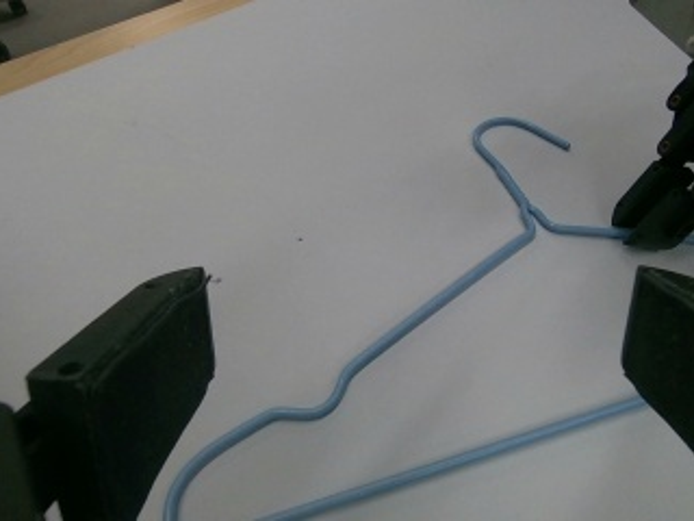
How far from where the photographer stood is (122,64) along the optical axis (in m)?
0.37

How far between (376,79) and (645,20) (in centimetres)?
25.8

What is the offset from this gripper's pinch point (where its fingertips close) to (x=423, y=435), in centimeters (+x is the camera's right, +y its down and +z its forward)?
(1.6, 6.3, 7.5)

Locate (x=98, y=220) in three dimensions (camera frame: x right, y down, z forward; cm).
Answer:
(-13.8, -2.2, 26.8)

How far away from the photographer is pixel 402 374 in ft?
0.67

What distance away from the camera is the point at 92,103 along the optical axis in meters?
0.34

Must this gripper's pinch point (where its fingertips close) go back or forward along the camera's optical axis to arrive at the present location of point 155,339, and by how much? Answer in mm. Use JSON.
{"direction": "back", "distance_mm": 40}

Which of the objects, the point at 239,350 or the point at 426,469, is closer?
the point at 426,469

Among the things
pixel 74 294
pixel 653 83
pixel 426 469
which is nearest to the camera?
pixel 426 469

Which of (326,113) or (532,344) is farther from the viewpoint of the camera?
(326,113)

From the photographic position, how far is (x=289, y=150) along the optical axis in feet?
0.99

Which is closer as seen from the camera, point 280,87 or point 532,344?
point 532,344

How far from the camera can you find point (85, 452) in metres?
0.06

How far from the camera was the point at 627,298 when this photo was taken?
22.5 centimetres

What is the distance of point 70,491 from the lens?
0.06m

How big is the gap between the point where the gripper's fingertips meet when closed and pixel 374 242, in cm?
14.1

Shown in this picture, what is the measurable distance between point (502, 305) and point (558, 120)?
16.4cm

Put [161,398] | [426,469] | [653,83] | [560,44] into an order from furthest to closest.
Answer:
1. [560,44]
2. [653,83]
3. [426,469]
4. [161,398]

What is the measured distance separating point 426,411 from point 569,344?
75 mm

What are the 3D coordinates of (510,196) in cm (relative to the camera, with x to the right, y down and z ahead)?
(9.6, -3.8, 27.2)

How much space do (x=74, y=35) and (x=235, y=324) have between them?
1750 mm

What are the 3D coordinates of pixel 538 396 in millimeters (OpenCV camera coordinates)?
(82, 58, 196)

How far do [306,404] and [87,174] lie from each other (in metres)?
0.20

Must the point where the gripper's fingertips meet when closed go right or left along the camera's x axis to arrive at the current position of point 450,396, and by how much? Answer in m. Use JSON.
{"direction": "right", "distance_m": 0.029}

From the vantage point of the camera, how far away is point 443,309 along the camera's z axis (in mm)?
224

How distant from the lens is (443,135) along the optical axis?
30.8cm

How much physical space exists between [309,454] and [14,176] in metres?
0.25
